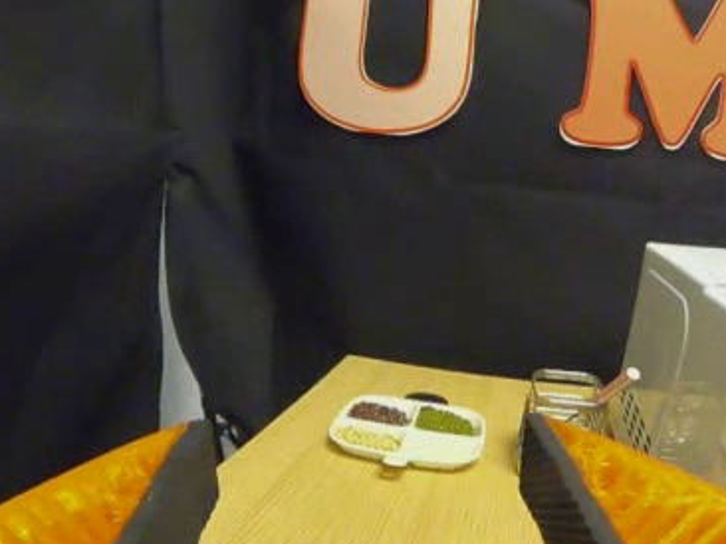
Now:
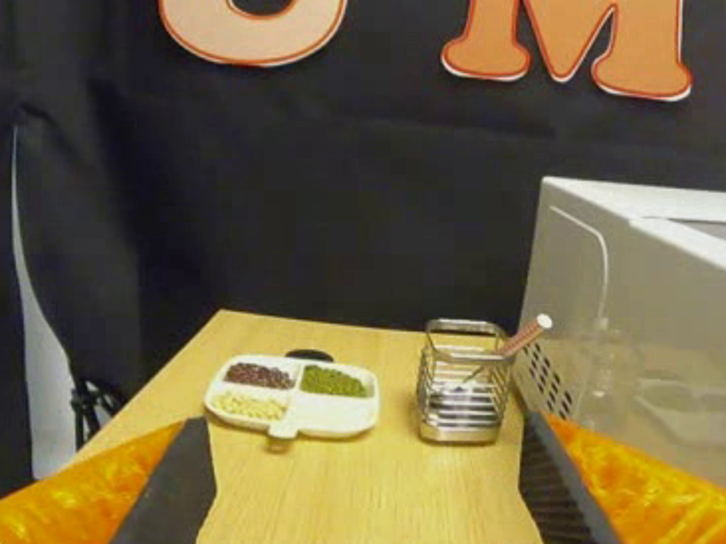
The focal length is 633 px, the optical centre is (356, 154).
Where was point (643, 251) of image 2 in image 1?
[712, 315]
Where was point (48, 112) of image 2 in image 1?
[196, 170]
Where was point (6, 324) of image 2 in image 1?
[147, 362]
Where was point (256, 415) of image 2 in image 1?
[374, 447]
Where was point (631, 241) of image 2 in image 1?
[704, 306]
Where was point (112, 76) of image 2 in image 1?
[253, 138]
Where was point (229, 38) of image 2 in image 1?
[364, 109]
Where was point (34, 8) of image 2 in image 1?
[182, 74]
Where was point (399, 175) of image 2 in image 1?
[520, 236]
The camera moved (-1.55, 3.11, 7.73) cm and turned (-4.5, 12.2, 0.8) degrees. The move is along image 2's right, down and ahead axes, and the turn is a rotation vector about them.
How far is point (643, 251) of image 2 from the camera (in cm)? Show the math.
In image 1: (712, 315)
Lens distortion: too large to triangulate
Depth ≈ 38.2 cm
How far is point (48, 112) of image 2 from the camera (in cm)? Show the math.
In image 1: (196, 170)
Lens distortion: too large to triangulate
Depth ≈ 96.6 cm
